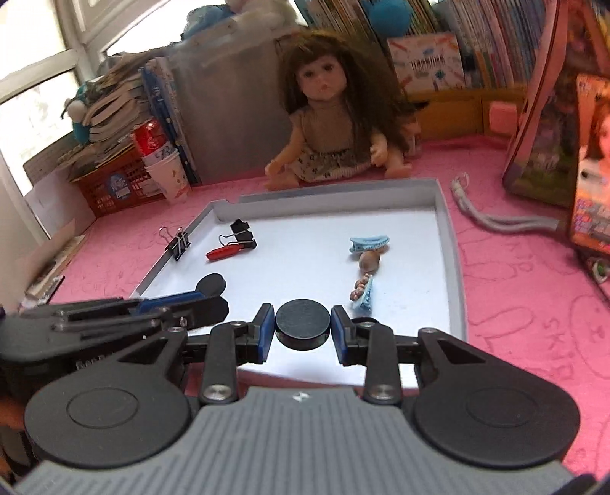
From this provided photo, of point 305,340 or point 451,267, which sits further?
point 451,267

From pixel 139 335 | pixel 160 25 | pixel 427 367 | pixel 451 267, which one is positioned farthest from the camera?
pixel 160 25

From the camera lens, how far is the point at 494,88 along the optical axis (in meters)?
0.35

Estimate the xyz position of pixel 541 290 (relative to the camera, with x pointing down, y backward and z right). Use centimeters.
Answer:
(4.0, -17.2, 20.1)

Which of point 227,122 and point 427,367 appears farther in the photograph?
point 227,122

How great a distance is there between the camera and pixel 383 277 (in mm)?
242

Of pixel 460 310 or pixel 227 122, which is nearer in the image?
pixel 460 310

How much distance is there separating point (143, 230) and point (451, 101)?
1.989 ft

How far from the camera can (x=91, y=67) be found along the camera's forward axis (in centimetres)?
64.4

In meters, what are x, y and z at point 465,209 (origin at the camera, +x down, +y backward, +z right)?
(-0.035, -0.271, 0.178)

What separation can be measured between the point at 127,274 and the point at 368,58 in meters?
0.47

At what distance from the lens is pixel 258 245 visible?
333mm

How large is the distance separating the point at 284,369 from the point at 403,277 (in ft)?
0.41

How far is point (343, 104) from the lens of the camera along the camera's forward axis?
0.37 meters

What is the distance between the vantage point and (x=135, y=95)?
0.47 meters

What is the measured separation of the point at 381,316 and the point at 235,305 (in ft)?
0.45

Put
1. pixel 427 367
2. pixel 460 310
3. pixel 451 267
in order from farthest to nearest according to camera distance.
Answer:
pixel 451 267
pixel 460 310
pixel 427 367

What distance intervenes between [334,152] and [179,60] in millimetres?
376

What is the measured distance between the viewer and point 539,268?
0.615 ft

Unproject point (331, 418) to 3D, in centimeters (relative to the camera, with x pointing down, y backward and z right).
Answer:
(3.5, -4.8, 0.6)

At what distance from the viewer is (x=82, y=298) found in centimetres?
36.6

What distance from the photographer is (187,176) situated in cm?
55.7

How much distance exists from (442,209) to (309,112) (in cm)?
24.8
